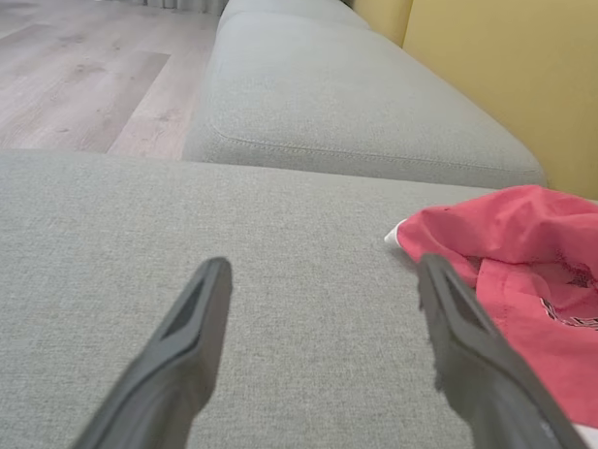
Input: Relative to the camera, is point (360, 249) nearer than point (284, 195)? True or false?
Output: True.
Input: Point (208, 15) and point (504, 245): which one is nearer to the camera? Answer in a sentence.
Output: Point (504, 245) is closest.
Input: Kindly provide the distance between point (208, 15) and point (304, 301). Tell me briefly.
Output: 144.0 inches or so.
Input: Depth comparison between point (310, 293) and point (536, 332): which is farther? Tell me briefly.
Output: Looks like point (310, 293).
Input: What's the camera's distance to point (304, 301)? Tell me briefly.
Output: Around 11.6 inches.
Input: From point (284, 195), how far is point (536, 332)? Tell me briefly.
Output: approx 9.3 inches
